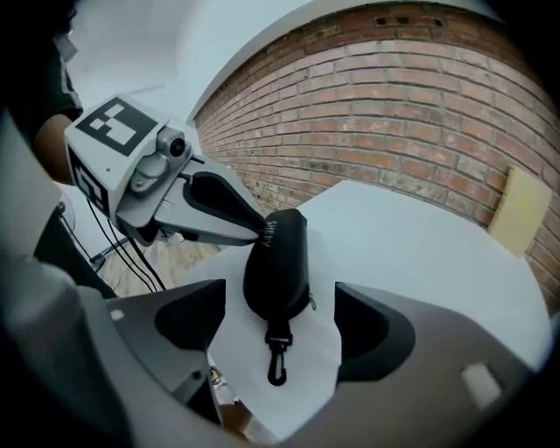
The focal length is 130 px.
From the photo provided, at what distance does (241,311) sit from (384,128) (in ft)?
1.944

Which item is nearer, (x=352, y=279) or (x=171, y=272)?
(x=352, y=279)

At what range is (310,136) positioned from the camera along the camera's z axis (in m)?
0.528

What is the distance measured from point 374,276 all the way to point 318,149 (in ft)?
1.788

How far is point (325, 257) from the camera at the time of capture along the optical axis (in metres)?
0.197

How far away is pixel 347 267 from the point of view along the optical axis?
0.177 m

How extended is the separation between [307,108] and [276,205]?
61.9cm

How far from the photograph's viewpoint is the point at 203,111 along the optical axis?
3.869 feet

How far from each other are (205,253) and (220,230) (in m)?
1.511

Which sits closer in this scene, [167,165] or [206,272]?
[167,165]

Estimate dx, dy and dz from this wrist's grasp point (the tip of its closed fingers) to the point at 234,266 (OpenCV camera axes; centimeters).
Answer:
(-6.3, 1.8, 8.2)

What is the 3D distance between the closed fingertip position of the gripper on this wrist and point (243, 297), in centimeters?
7.0

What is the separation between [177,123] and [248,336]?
8.253ft

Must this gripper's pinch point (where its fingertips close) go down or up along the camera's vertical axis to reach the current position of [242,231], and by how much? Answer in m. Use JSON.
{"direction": "up", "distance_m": 0.041}

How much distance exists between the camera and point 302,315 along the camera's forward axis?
13.1 centimetres

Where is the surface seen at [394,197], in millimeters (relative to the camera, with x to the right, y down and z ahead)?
(369, -72, 346)

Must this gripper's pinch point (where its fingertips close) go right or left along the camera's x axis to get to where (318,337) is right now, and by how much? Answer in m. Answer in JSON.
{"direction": "right", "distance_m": 0.047}

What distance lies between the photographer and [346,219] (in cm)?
27.5

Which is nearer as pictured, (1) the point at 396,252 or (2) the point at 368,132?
(1) the point at 396,252

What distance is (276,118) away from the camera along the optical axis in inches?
23.61

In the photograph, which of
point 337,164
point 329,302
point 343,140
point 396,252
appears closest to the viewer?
point 329,302

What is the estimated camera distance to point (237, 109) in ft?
2.534

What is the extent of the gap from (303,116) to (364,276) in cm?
64.1

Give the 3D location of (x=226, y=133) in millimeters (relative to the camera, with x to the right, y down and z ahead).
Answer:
(-482, -772, 1011)

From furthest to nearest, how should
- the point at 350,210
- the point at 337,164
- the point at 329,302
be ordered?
the point at 337,164 → the point at 350,210 → the point at 329,302

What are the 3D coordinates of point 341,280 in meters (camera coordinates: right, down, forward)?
(0.084, 0.083, 0.161)

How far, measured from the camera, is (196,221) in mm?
101
